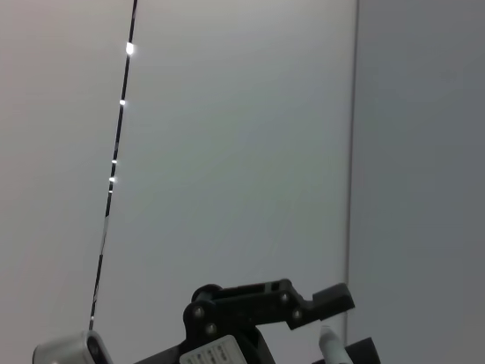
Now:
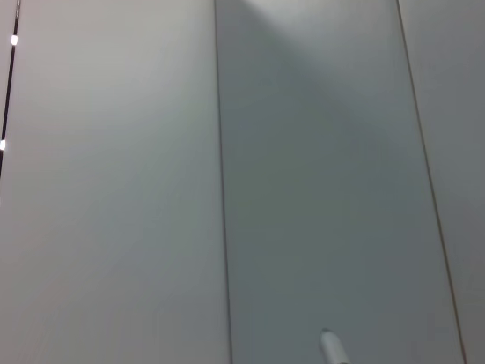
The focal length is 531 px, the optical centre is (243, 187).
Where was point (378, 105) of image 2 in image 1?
out of view
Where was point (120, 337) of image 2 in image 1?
[237, 229]
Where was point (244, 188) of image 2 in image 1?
[379, 87]
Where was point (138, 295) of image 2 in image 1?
[257, 190]
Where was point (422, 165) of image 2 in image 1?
out of view
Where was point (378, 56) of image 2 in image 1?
out of view
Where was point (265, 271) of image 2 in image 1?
[396, 178]
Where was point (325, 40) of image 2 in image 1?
out of view
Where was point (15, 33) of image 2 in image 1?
out of view
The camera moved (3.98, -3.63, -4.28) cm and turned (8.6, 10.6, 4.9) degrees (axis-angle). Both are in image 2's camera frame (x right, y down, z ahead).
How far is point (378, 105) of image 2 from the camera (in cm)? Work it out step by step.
In image 1: out of view, so can't triangulate
Depth by eye ≈ 62.0 cm
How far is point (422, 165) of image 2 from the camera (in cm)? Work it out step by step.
In image 1: out of view, so can't triangulate
Depth by eye ≈ 55.5 cm
